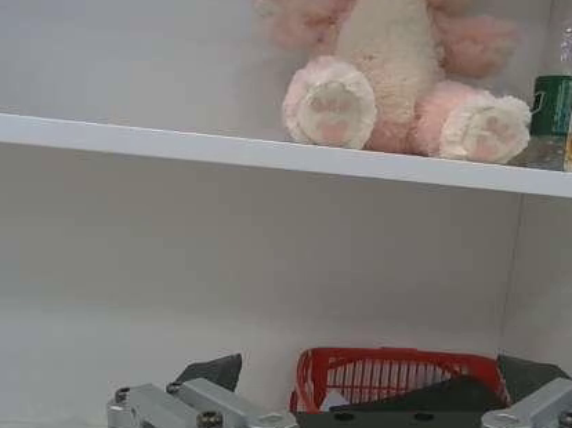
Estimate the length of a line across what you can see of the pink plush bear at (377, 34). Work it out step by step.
Physical size ≈ 22.8 cm
Endpoints: (270, 34), (514, 34)
Size in the image = 514 - 270 = 244 px
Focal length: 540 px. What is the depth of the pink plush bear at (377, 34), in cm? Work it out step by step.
Distance from the camera = focal length × physical size / size in the image = 540 × 22.8 / 244 = 50.5 cm
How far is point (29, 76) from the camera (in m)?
0.561
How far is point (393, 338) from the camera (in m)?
0.660
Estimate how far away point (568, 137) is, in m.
0.479
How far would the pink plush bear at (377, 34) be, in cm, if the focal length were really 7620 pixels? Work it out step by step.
Distance from the camera = focal length × physical size / size in the image = 7620 × 22.8 / 244 = 712.0 cm
